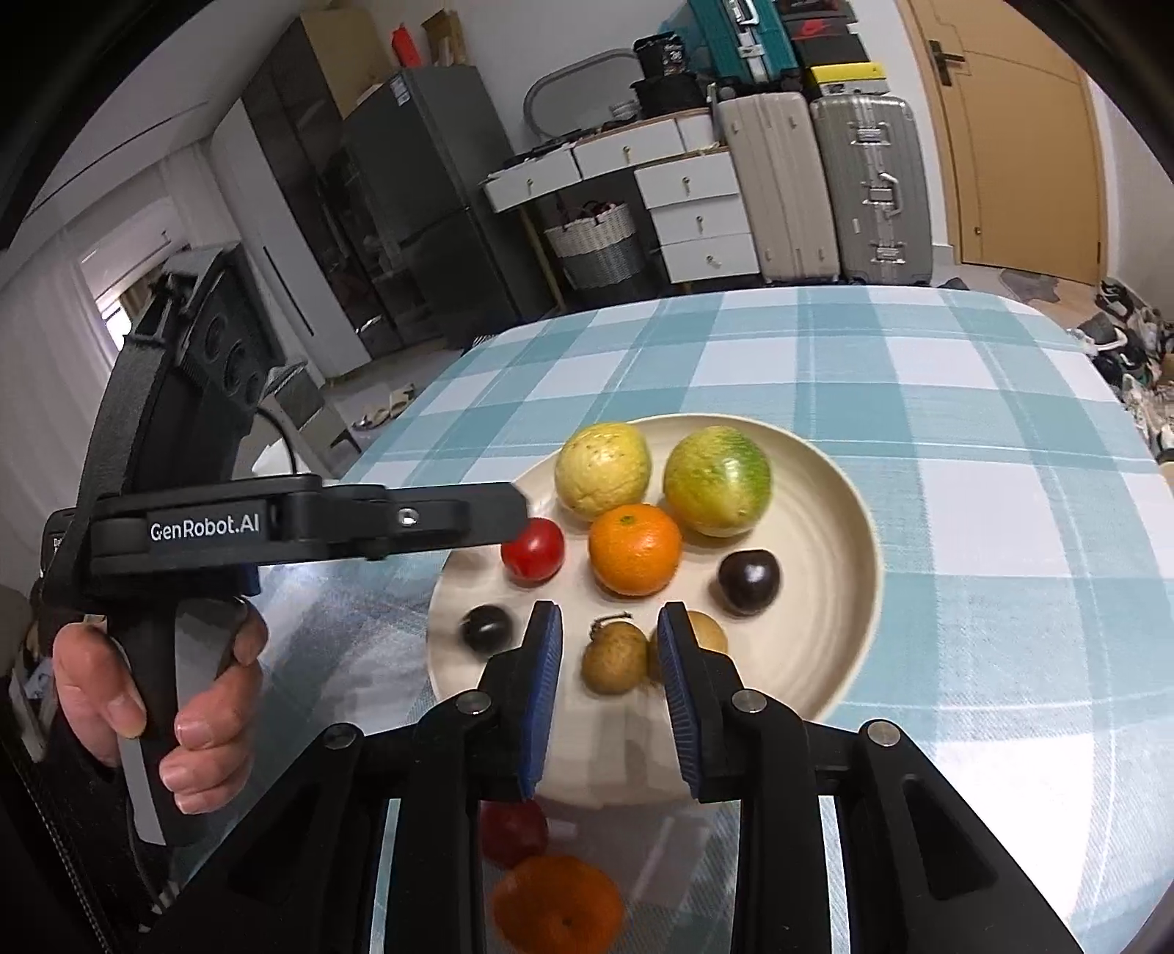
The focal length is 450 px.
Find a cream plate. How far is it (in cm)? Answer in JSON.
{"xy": [609, 753], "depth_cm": 15.1}
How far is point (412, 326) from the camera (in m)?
2.32
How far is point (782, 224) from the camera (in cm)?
125.0
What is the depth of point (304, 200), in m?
1.75
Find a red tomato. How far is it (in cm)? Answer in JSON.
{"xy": [536, 555], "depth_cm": 21.0}
